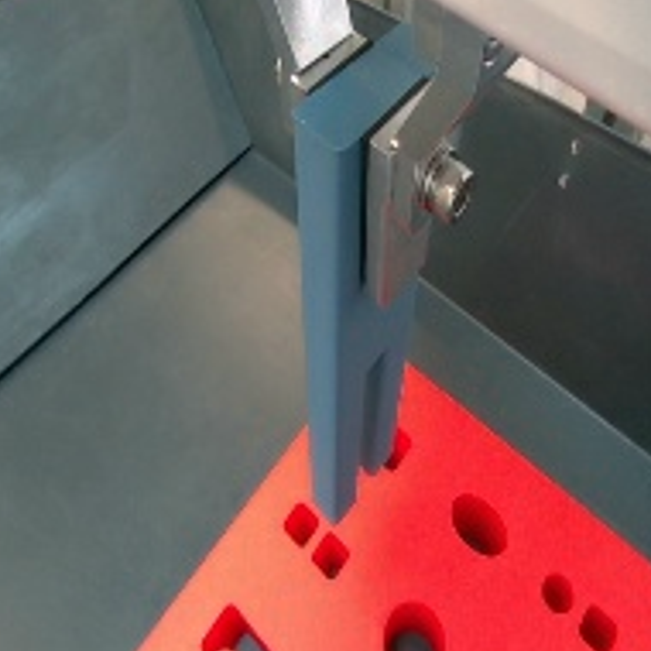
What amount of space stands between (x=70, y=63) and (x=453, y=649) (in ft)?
1.556

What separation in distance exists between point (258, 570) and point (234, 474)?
95mm

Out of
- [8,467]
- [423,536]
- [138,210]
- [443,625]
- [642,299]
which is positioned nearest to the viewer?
[443,625]

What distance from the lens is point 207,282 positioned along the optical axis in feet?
1.656

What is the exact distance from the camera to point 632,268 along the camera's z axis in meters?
0.357

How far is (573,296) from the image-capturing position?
394mm

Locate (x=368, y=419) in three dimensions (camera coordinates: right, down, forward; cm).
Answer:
(1.7, 2.8, 21.1)

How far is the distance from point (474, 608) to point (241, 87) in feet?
1.425

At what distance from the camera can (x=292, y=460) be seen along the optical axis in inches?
14.04

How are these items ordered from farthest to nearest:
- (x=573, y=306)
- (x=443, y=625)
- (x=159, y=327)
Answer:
(x=159, y=327) > (x=573, y=306) > (x=443, y=625)

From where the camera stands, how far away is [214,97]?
562mm

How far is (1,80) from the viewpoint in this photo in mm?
457

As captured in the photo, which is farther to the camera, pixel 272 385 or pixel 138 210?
pixel 138 210

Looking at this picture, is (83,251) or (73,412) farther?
(83,251)

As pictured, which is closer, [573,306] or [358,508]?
[358,508]

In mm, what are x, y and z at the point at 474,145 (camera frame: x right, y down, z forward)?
(114, -103, 409)

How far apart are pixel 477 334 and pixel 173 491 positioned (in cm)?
26.8

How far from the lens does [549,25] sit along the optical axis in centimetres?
7.0

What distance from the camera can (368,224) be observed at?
130 millimetres

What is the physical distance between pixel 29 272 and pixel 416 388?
349 mm

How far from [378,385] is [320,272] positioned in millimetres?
64

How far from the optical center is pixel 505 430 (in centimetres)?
41.2

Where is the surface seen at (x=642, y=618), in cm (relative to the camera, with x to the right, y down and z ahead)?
(18.0, 12.5, 29.3)
